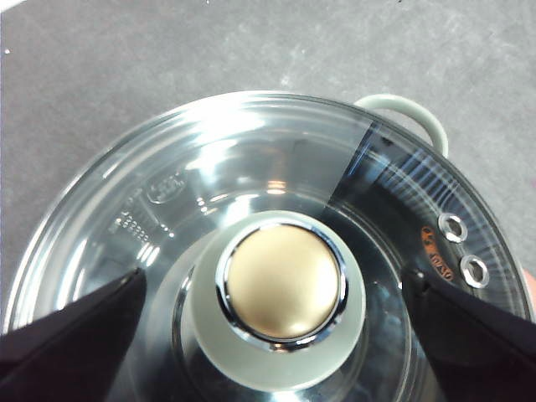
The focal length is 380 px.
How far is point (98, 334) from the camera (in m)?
0.10
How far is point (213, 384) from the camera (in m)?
0.25
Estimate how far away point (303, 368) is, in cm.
13.8
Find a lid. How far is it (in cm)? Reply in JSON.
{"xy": [377, 203], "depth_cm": 24.5}
